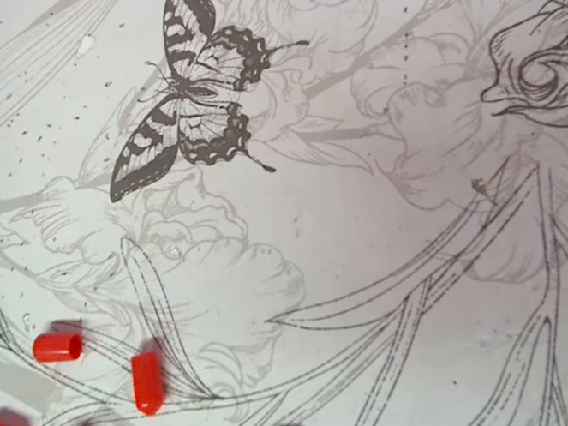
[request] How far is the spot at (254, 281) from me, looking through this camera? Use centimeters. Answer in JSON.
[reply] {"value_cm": 20.0}
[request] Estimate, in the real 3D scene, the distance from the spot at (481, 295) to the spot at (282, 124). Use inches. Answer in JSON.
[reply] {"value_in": 3.2}
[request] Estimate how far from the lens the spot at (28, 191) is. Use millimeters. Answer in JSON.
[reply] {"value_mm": 232}
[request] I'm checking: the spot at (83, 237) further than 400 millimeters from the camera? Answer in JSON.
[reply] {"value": false}
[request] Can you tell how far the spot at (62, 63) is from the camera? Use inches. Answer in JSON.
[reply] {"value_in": 9.3}
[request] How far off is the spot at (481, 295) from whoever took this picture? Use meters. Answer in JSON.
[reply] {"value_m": 0.182}
